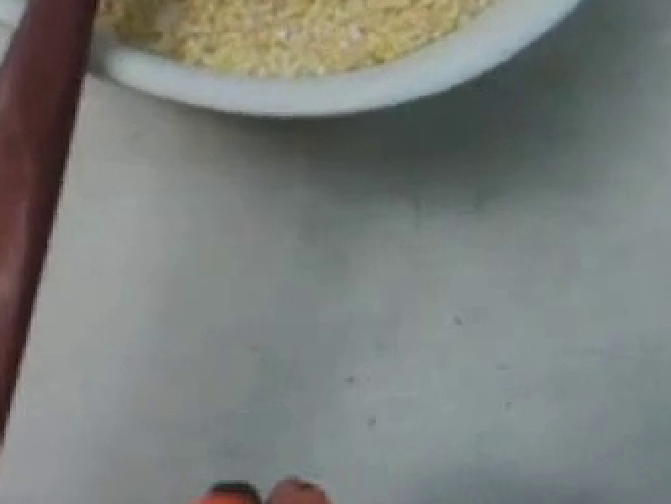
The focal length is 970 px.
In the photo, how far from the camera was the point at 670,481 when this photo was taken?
0.193m

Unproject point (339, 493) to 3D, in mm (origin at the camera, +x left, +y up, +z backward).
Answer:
(-1, -44, -174)

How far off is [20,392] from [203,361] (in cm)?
3.2

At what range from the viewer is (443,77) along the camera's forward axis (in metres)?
0.135

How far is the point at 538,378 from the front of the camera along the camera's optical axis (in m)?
0.189

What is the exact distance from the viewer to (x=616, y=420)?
192 millimetres

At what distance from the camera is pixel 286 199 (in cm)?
18.1

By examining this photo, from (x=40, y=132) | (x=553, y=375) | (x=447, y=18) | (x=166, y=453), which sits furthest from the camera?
(x=553, y=375)

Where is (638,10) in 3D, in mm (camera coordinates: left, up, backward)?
(-62, 50, -210)

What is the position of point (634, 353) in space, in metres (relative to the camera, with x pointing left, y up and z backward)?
(-0.058, -0.020, -0.196)

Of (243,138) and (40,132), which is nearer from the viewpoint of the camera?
(40,132)

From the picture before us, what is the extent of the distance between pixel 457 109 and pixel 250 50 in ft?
0.221

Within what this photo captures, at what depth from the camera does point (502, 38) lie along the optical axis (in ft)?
0.455

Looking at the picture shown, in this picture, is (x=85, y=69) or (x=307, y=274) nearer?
(x=85, y=69)

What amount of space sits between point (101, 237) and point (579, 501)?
0.336ft

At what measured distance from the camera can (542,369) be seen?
190mm

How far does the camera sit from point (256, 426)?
172 mm

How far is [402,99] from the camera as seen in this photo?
0.132 m

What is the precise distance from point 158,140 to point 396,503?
7.9 centimetres

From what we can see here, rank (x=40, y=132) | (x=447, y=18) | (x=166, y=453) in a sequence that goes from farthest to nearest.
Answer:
1. (x=166, y=453)
2. (x=447, y=18)
3. (x=40, y=132)

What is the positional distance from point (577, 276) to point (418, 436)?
0.046m

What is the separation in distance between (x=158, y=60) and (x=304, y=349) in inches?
2.71

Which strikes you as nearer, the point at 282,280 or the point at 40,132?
the point at 40,132
